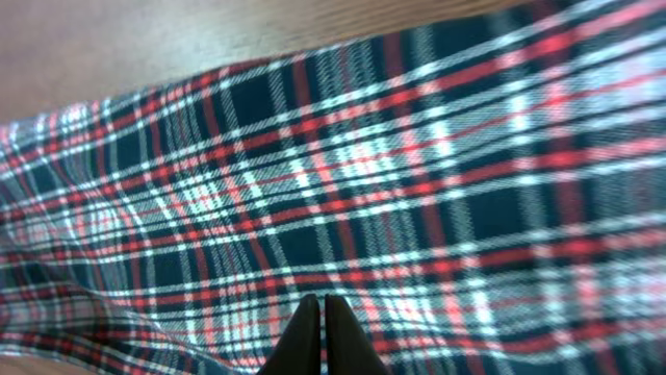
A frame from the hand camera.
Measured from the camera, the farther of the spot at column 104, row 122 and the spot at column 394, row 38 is the spot at column 104, row 122.
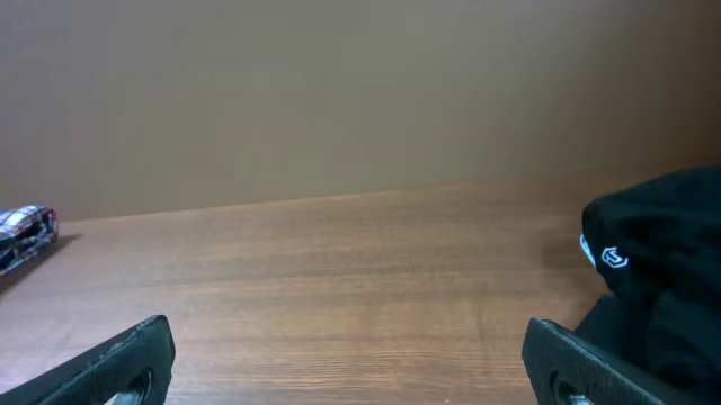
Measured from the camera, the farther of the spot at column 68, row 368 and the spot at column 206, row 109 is the spot at column 206, row 109.
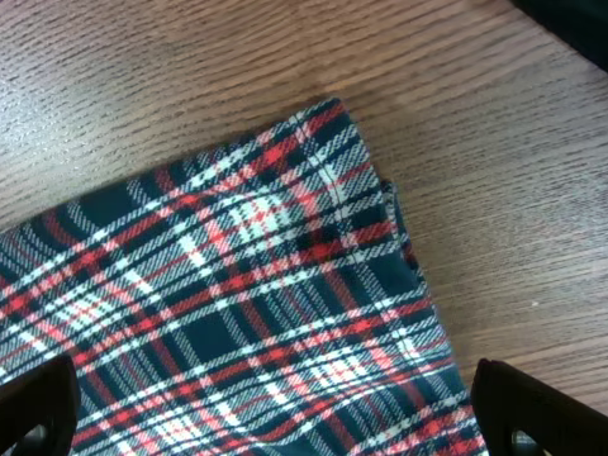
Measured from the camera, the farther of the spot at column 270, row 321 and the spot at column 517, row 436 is the spot at column 270, row 321.
